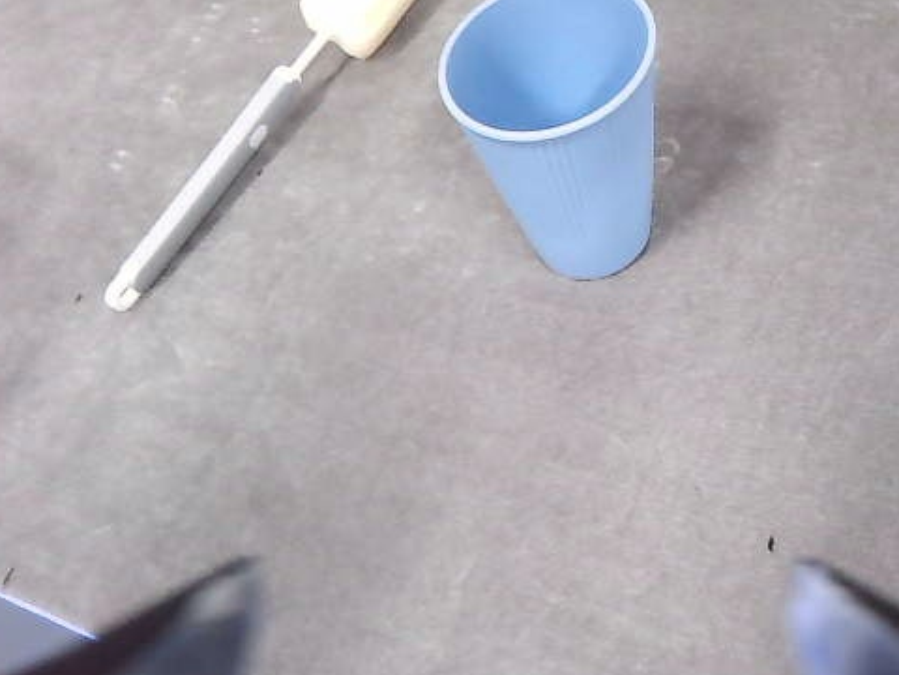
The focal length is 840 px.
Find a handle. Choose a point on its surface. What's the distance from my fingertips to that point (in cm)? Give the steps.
Where the fingertips would meet: at (529, 578), depth ≈ 13.4 cm
Handle: at (276, 98), depth ≈ 48.4 cm
Forward = object depth - fingertip depth = 48.4 - 13.4 = 35.0 cm
Right of the fingertips ≈ -14.5 cm
Down from the fingertips ≈ -20.7 cm
Distance = √(forward² + right² + down²) = √(35.0² + (-14.5)² + (-20.7)²) = 43.2 cm
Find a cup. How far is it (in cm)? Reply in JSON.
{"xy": [549, 66], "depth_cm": 36.1}
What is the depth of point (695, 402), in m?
0.357
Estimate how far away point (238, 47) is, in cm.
53.0
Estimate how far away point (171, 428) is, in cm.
41.5
